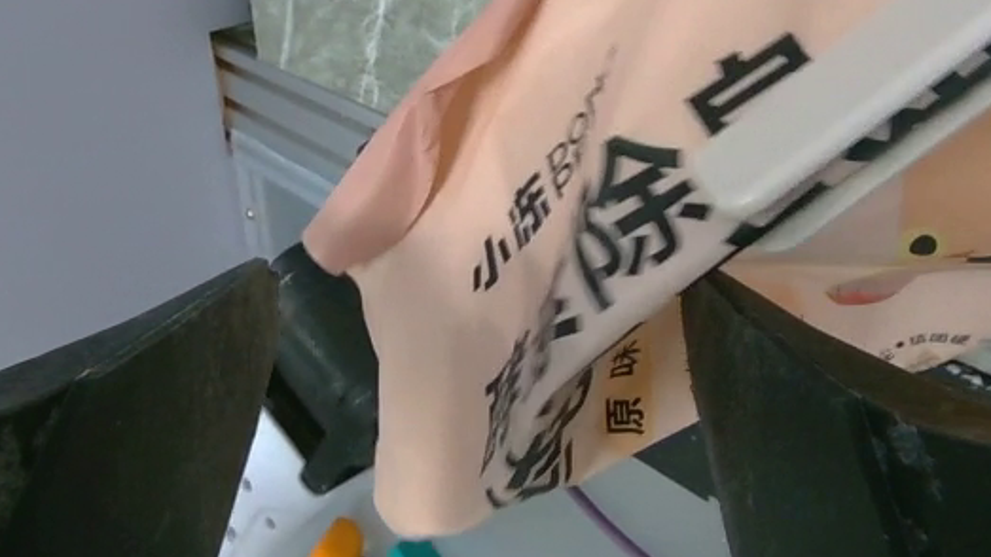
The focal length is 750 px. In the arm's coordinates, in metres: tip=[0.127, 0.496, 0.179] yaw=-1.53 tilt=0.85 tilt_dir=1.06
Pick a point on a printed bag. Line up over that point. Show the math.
Printed bag: pixel (645, 205)
Spot straight below the gripper: (827, 81)
Offset right in the image ≈ 0.037 m, ignoring height (the point only appears left of the landing spot because of the viewpoint)
Offset up in the image ≈ 0.030 m, ignoring height (the point only appears below the landing spot because of the viewpoint)
Image right, in the arm's axes = (cos(yaw), sin(yaw)) = (cos(-1.53), sin(-1.53)) = (0.041, -0.999)
Image up, in the arm's axes = (-sin(yaw), cos(yaw)) = (0.999, 0.041)
Move = offset right × image right + offset up × image up = 0.037 × (0.041, -0.999) + 0.030 × (0.999, 0.041) = (0.031, -0.036) m
New position = tip + move = (0.127, 0.496) + (0.031, -0.036) = (0.158, 0.460) m
Distance to move = √(0.031² + (-0.036)²) = 0.048 m
Lined up before moving (within 0.02 m)? 0.048 ≥ 0.02, so no
